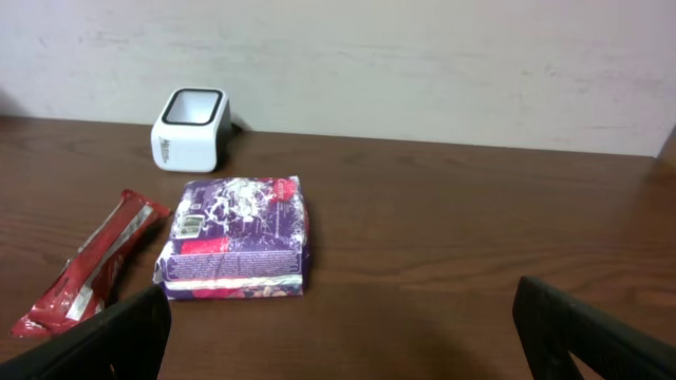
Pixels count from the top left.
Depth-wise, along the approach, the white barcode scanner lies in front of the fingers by 37.4 centimetres.
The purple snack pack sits 19.3 centimetres from the gripper's fingertips.
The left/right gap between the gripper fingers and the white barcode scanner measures 19.3 centimetres to the left.
